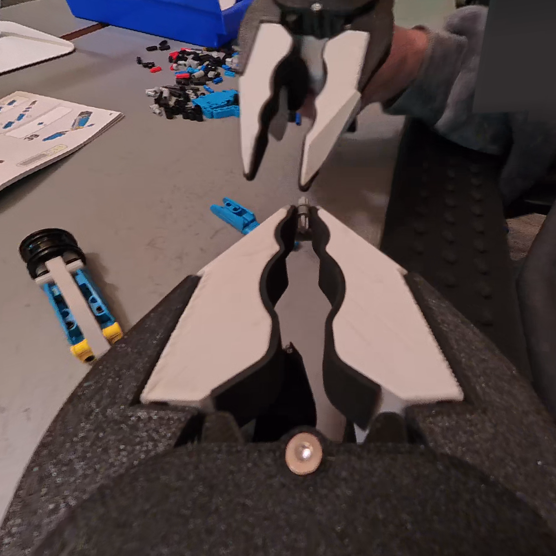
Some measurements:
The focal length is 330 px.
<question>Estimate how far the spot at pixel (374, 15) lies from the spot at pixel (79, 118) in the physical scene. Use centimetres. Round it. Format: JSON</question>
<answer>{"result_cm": 32}</answer>
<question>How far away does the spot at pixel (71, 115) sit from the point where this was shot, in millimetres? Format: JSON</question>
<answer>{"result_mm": 352}</answer>
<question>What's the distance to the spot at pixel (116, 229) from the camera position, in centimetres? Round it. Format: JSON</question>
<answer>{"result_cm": 26}</answer>
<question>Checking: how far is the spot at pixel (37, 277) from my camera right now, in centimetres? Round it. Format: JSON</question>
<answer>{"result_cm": 21}</answer>
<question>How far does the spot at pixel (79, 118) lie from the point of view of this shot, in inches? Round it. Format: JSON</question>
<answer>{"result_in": 14}</answer>
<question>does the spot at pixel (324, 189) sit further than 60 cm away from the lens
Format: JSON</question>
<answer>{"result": false}</answer>
